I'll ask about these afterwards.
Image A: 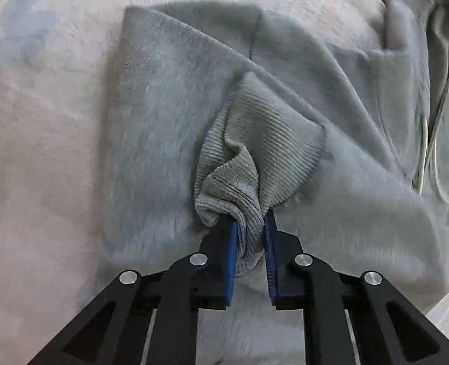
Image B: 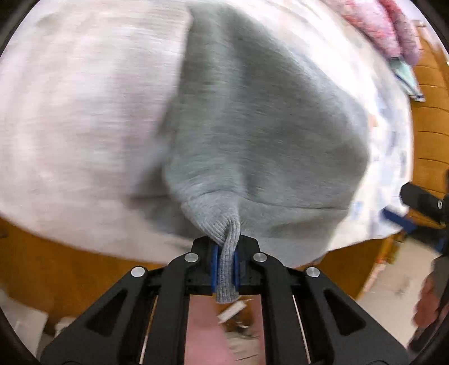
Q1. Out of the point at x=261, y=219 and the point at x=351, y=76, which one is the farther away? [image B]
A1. The point at x=351, y=76

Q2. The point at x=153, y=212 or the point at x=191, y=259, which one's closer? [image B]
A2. The point at x=191, y=259

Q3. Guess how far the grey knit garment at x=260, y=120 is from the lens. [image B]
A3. 15.0 centimetres

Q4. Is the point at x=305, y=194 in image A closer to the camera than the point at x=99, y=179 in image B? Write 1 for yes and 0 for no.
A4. 1

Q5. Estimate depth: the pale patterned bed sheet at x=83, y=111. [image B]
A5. 12.7 centimetres

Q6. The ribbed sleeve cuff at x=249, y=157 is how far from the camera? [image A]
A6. 10.7 centimetres

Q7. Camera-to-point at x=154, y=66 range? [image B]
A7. 14.2 centimetres

